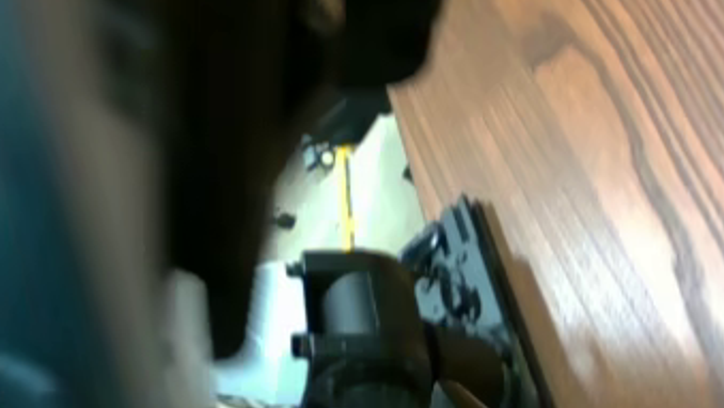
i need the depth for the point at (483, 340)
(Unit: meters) around 0.449 meters
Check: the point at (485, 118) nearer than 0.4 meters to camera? no
